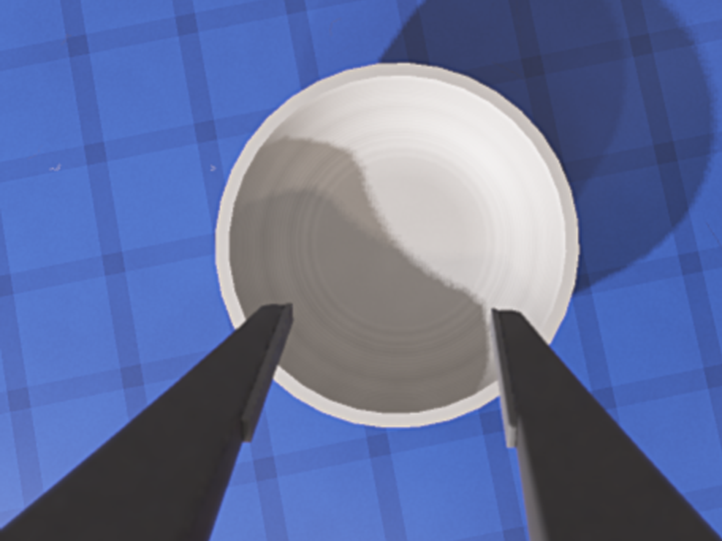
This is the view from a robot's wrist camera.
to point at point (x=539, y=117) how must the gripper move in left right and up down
Right 3.6 centimeters, then up 2.3 centimeters.

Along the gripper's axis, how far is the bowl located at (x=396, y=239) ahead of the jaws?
4.8 centimeters.

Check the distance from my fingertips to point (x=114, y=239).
9.2 centimeters.

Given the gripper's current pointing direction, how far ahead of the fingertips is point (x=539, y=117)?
6.3 centimeters.

